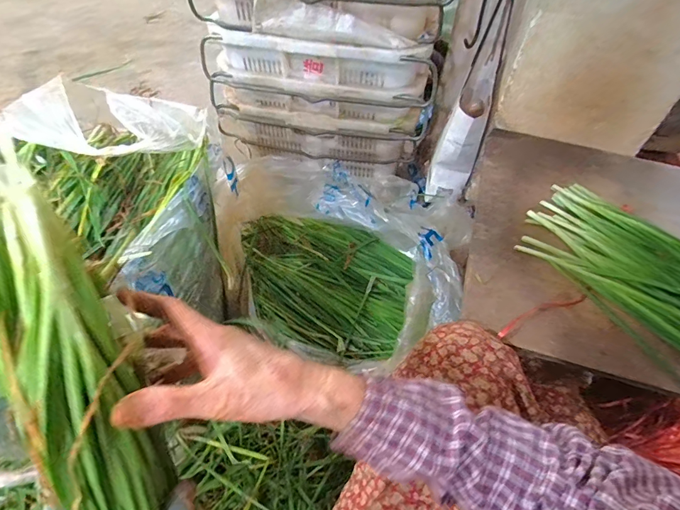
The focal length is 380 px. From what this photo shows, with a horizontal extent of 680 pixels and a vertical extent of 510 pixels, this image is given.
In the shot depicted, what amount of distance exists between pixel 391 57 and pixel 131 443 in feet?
2.422

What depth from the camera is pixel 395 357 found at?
651 mm

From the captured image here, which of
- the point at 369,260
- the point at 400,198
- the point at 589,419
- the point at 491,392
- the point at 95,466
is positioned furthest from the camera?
the point at 400,198

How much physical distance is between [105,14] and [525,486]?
2526 millimetres

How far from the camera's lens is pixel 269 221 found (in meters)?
0.908

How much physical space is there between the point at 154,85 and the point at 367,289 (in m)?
1.344

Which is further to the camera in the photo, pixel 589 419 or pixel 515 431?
pixel 589 419

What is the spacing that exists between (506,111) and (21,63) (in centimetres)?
201.7

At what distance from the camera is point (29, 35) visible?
1.888 m

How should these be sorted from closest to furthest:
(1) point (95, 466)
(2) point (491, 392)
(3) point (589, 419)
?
1. (1) point (95, 466)
2. (2) point (491, 392)
3. (3) point (589, 419)

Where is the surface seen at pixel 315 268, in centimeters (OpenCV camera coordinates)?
(-5.3, 2.9, 82.5)

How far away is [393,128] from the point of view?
2.763 ft

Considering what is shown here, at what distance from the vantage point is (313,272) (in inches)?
32.30

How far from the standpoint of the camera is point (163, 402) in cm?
22.1

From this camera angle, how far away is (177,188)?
0.555 metres

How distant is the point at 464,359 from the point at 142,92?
1.649m

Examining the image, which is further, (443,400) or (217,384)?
(443,400)

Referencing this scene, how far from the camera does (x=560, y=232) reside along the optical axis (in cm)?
59.9

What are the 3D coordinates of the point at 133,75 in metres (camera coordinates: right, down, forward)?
(-0.865, -0.754, 1.591)

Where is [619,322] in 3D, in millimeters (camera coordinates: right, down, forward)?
(384, 93, 521)

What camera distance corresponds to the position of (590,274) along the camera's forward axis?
0.547m

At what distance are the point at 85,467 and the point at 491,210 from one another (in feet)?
1.972

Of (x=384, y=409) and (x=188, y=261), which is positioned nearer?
(x=384, y=409)
